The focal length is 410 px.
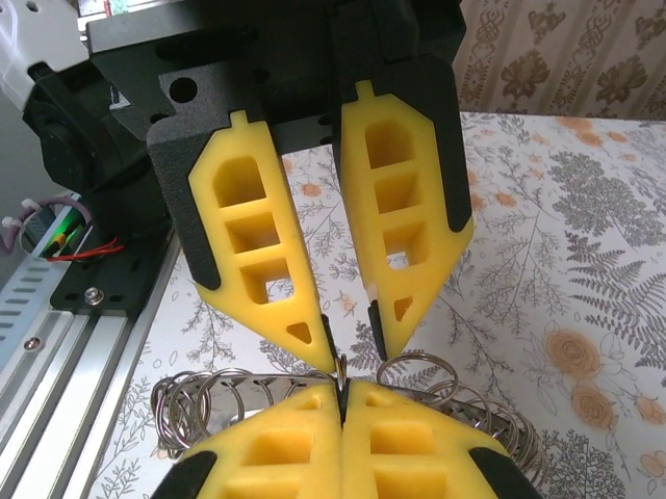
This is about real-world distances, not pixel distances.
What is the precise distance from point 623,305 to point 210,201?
368mm

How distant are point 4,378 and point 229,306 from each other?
285 millimetres

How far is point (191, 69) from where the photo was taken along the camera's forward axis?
0.091 meters

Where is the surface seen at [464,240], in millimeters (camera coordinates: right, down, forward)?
(31, -2, 97)

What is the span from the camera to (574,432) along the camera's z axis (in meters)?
0.265

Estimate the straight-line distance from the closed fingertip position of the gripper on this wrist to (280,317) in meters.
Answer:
0.024

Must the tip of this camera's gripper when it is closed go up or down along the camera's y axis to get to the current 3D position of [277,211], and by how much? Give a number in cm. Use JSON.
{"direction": "up", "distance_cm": 4.4}

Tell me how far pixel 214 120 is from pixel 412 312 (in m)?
0.064

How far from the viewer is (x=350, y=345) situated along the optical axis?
30.4 centimetres

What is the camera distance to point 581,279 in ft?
1.160

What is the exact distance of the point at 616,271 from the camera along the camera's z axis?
1.182 ft

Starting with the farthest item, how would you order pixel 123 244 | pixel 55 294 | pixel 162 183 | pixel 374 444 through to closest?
pixel 123 244, pixel 55 294, pixel 162 183, pixel 374 444

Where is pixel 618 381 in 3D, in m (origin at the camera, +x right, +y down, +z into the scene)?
(0.204, 0.095, 0.290)

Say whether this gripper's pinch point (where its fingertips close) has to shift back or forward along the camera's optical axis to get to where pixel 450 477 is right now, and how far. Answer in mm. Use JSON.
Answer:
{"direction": "back", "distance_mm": 36}

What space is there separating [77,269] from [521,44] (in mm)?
602

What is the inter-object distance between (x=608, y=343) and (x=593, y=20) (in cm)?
45.4

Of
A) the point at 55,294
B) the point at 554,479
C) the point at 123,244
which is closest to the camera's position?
the point at 554,479

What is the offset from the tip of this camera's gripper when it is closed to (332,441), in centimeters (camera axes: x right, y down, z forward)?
(-0.2, -0.4, -2.8)

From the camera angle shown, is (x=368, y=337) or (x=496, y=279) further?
(x=496, y=279)

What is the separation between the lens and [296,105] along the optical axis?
0.418 ft

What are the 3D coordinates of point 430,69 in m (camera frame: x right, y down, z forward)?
(0.021, -0.040, 0.090)

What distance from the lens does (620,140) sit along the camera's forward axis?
1.666ft

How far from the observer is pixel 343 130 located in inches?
3.63

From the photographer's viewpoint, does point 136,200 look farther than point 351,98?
Yes

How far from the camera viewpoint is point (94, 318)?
315 millimetres

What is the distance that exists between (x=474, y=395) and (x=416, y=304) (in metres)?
0.216

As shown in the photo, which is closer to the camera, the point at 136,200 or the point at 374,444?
the point at 374,444
